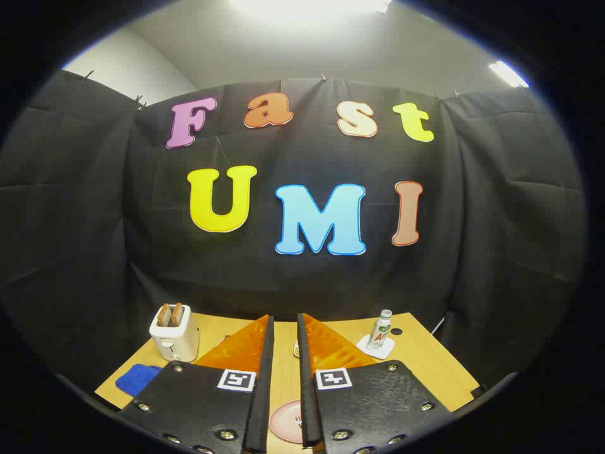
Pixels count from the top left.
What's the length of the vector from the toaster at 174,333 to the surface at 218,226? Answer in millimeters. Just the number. 476
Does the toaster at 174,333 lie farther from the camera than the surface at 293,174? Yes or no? no
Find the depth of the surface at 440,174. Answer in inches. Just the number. 30.8
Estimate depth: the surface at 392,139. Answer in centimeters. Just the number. 76.0
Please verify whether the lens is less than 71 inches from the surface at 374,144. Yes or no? yes
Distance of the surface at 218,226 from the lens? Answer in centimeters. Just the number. 72.8
